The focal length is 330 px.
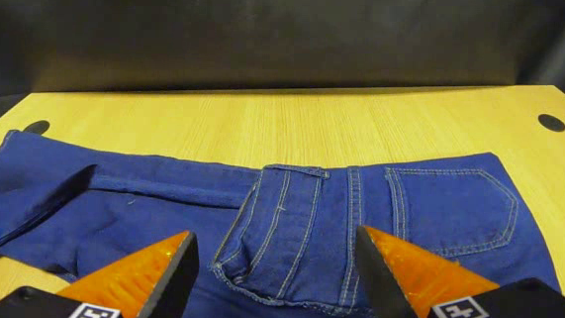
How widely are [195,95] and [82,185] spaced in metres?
0.262

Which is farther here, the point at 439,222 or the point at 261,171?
the point at 261,171

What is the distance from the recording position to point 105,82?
1.569ft

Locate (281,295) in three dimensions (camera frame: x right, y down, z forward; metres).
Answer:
(0.000, 0.111, 0.205)

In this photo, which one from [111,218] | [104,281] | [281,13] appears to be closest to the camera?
[104,281]

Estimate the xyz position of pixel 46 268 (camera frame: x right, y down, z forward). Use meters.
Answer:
(-0.217, 0.133, 0.219)

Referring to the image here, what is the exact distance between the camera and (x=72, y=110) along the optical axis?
47.1 cm

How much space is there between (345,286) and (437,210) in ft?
0.380

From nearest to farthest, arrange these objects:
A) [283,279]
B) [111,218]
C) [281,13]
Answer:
[283,279], [111,218], [281,13]

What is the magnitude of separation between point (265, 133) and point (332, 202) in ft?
0.561

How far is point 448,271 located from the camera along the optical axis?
10.3 centimetres

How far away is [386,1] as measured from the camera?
376 millimetres

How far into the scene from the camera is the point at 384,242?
5.30 inches

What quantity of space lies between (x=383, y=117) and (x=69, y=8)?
52.4 centimetres

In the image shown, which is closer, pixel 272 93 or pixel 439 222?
pixel 439 222

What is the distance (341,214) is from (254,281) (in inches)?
4.00

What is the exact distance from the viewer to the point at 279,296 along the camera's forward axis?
0.673ft

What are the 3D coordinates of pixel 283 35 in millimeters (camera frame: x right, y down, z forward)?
(2, -199, 417)

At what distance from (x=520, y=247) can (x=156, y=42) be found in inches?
20.92

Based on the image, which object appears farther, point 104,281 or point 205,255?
point 205,255

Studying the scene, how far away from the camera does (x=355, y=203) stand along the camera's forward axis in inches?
10.97

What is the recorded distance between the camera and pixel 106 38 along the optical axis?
405mm

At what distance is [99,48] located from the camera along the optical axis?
420 mm
